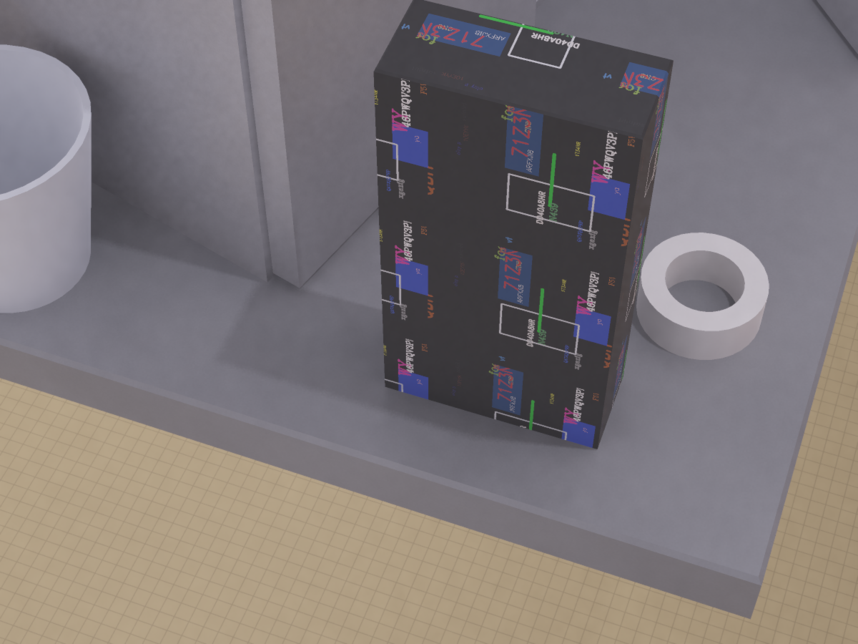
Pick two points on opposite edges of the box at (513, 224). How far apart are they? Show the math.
Physical size ~ 9.4 cm
Edges: (378, 203), (644, 246)
Size in pixels = sqrt((644 - 378)**2 + (246 - 203)**2) = 269 px
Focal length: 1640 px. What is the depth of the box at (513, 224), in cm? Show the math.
Depth = focal length * physical size / size in pixels = 1640 * 9.4 / 269 = 57.3 cm
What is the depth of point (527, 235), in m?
0.548
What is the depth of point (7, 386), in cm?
172.5
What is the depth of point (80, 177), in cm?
63.3
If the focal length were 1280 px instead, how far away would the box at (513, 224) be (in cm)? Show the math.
Depth = focal length * physical size / size in pixels = 1280 * 9.4 / 269 = 44.7 cm
